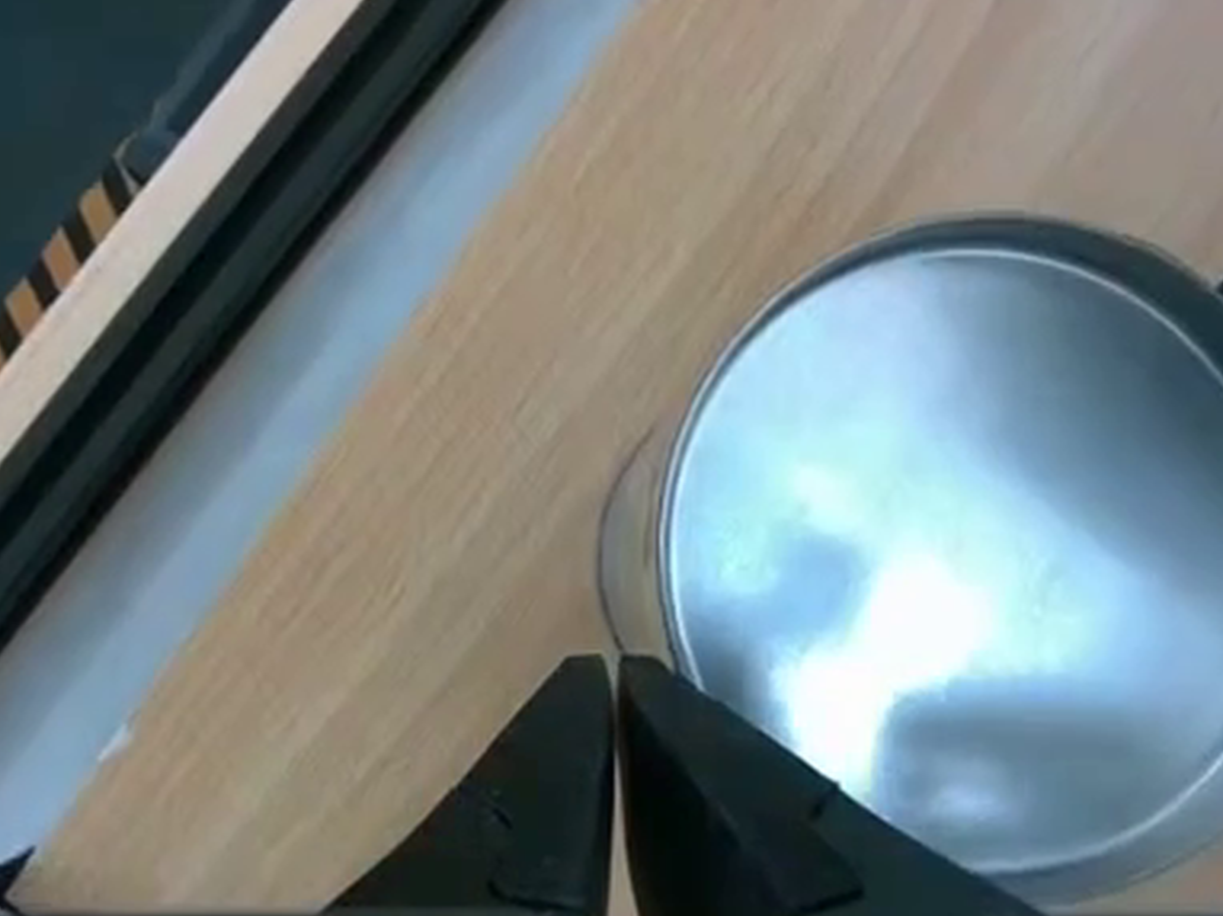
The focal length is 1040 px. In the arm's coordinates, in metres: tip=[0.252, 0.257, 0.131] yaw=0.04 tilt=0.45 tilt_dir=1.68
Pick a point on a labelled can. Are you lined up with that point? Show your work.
Labelled can: pixel (978, 539)
Going straight down, the gripper lands at: (593, 667)
Error right in the image ≈ 0.040 m
Error up in the image ≈ 0.017 m
Image right, in the arm's axes = (cos(yaw), sin(yaw)) = (cos(0.04), sin(0.04)) = (0.999, 0.040)
Image up, in the arm's axes = (-sin(yaw), cos(yaw)) = (-0.040, 0.999)
Move = error right · image right + error up · image up = 0.040 · (0.999, 0.040) + 0.017 · (-0.040, 0.999) = (0.039, 0.019) m
New position = tip + move = (0.252, 0.257) + (0.039, 0.019) = (0.291, 0.276) m
Length of the move = √(0.039² + 0.019²) = 0.043 m
Lined up (within 0.02 m)? 0.043 ≥ 0.02, so no
